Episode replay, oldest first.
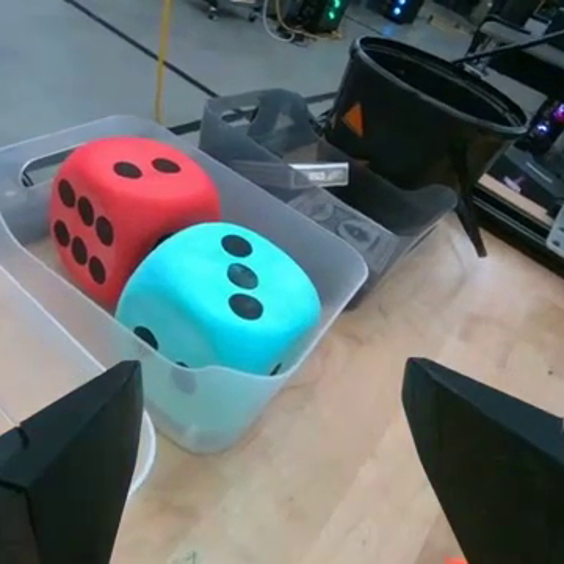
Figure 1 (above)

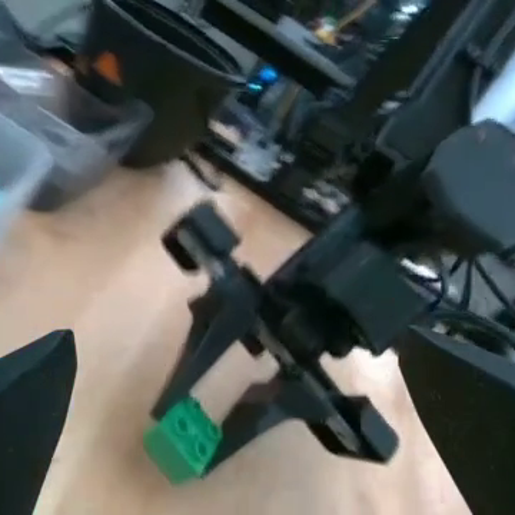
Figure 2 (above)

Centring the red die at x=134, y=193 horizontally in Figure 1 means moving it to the right.
